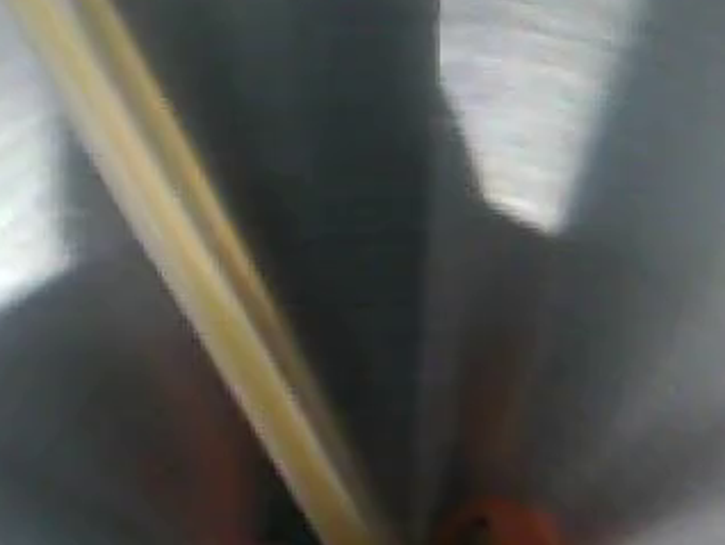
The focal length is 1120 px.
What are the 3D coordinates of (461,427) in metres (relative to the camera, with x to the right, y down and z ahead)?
(0.010, 0.016, 0.118)

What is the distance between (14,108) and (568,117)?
0.05m

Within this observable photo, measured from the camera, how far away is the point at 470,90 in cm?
11.3

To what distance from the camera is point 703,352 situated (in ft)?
0.39

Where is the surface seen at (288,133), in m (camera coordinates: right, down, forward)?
(-0.007, -0.014, 0.112)

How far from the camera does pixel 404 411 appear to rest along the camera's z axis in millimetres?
117

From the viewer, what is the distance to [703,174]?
11.5 cm

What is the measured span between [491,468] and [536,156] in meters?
0.03

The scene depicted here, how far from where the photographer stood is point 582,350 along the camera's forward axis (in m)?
0.12

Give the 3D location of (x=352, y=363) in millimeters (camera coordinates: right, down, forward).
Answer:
(-1, 9, 116)

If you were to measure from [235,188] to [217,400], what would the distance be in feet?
0.07

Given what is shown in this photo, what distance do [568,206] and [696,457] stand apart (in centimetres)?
3.1

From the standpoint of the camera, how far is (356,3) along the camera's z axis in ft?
0.36

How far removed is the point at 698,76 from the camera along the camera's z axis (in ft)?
0.37

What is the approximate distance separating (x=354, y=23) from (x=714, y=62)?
3.6cm

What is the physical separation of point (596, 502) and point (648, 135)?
3.9cm

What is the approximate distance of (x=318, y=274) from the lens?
11.5 centimetres

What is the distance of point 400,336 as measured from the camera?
116 millimetres
